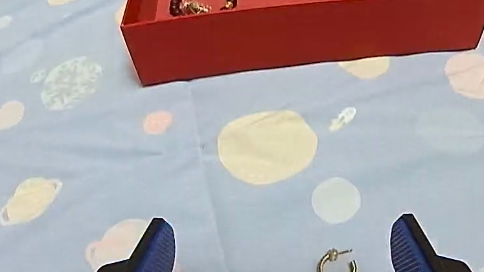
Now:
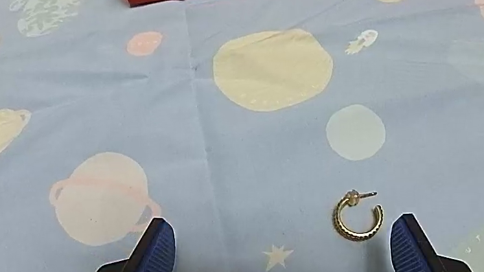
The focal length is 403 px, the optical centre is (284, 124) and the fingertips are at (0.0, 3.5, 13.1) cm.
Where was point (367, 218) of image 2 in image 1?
[344, 270]
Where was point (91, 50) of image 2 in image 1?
[111, 126]
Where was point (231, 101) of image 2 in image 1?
[233, 176]
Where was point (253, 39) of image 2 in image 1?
[250, 119]
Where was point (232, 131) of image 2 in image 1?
[235, 201]
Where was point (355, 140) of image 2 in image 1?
[335, 207]
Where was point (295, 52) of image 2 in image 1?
[286, 131]
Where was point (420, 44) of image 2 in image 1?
[393, 118]
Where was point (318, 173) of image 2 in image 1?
[305, 235]
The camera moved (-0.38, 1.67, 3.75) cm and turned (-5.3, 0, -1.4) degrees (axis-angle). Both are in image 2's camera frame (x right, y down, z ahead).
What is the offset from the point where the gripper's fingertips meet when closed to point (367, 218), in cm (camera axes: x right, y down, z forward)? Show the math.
Match in image 1: (344, 270)
Lens distortion: too large to triangulate
Depth by eye ≈ 14.0 cm
Right of the camera ≈ 3.0 cm
Down from the camera ≈ 3.4 cm
Offset = (right, down, depth) − fingertips = (3.0, 3.4, 14.0) − (0.0, 3.5, 13.1) = (3.0, -0.1, 0.9) cm
Between the fingers? maybe
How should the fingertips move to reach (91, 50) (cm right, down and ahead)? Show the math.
Match in image 1: (111, 126)
Lens distortion: too large to triangulate
Depth by eye ≈ 19.3 cm
Right of the camera ≈ -10.2 cm
Down from the camera ≈ -3.9 cm
Offset = (right, down, depth) − fingertips = (-10.2, -3.9, 19.3) − (0.0, 3.5, 13.1) = (-10.2, -7.4, 6.2) cm
Between the fingers? no
